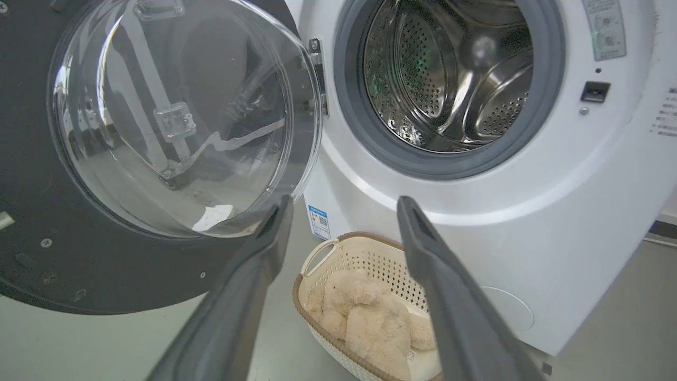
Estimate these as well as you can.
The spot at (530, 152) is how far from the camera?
33 cm
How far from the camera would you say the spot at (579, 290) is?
35 cm
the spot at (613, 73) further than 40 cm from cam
no
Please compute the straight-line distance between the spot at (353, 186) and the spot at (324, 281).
21 cm
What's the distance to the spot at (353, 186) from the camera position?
56 cm
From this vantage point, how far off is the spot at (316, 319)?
49 cm
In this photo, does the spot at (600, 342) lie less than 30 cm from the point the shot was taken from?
no
